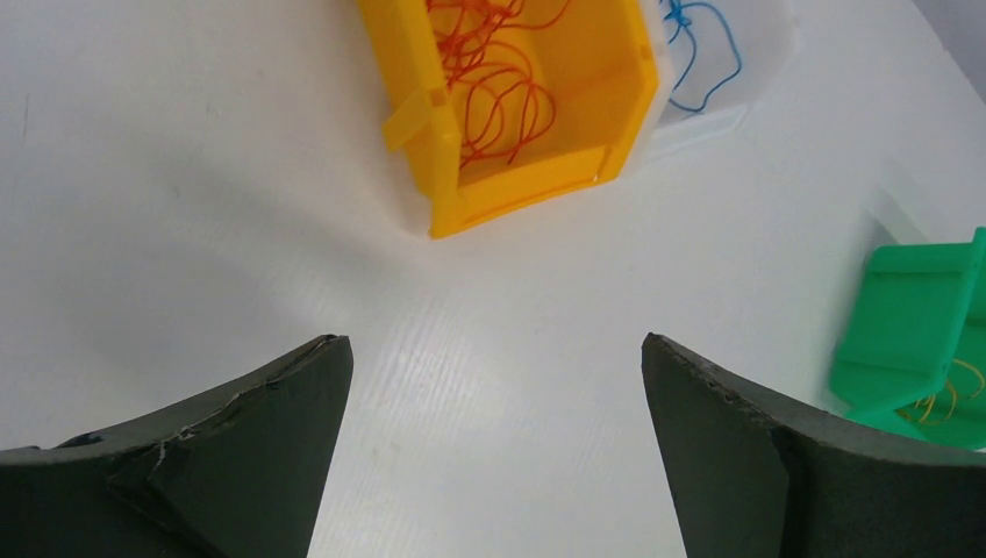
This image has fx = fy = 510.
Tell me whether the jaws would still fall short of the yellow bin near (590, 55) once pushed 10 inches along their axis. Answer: no
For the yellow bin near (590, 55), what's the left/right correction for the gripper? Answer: Just about 5 centimetres right.
